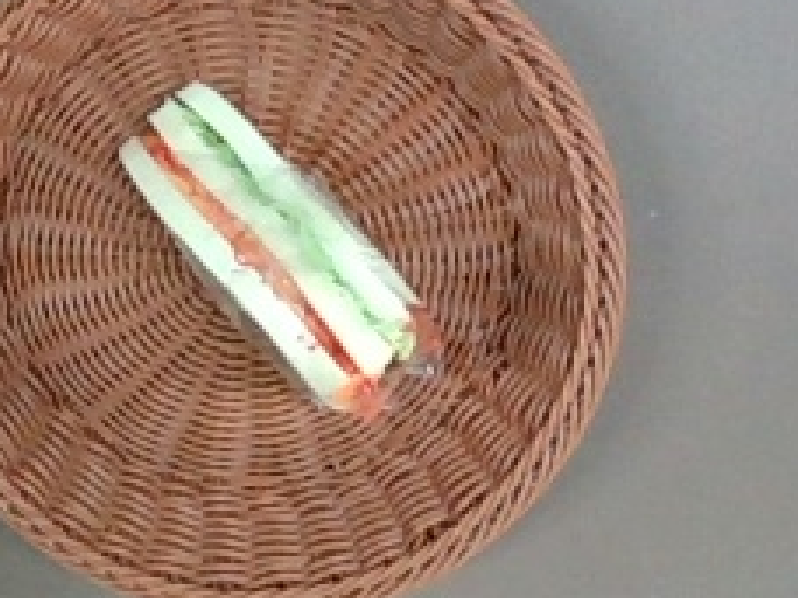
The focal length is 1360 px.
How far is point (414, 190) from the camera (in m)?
0.56
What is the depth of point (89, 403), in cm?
59.5
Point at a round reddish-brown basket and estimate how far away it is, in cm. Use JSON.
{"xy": [106, 407], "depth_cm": 59.5}
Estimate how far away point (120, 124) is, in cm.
56.9
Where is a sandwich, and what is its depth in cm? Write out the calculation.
Location: (253, 222)
Endpoints: (227, 296), (332, 204)
Span in pixels = √((332 - 227)² + (296 - 204)²) = 140 px
Real span ≈ 5.1 cm
Distance from the camera = focal length × real span / span in pixels = 1360 × 5.1 / 140 = 49.5 cm
